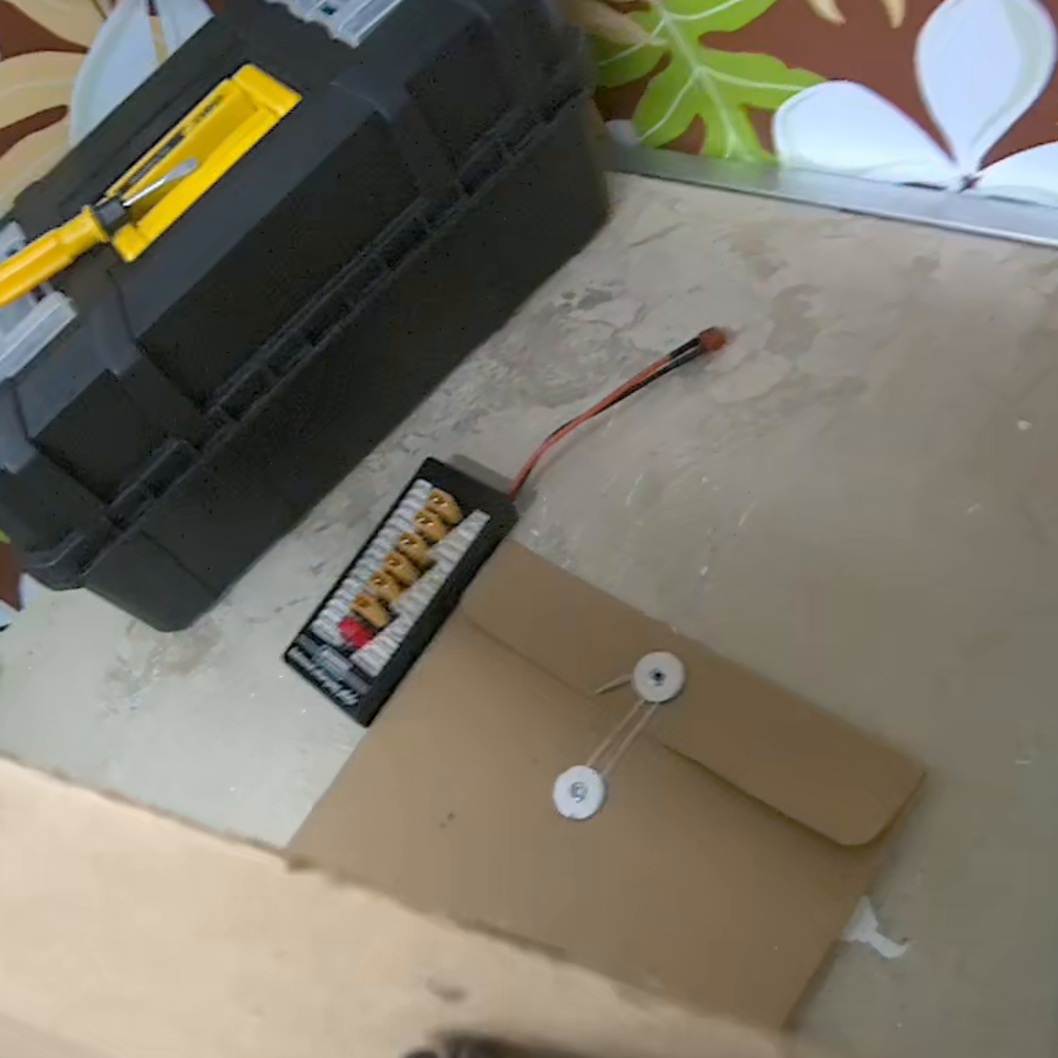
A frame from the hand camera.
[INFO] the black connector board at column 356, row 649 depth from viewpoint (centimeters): 51.0
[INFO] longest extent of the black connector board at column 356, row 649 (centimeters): 13.9
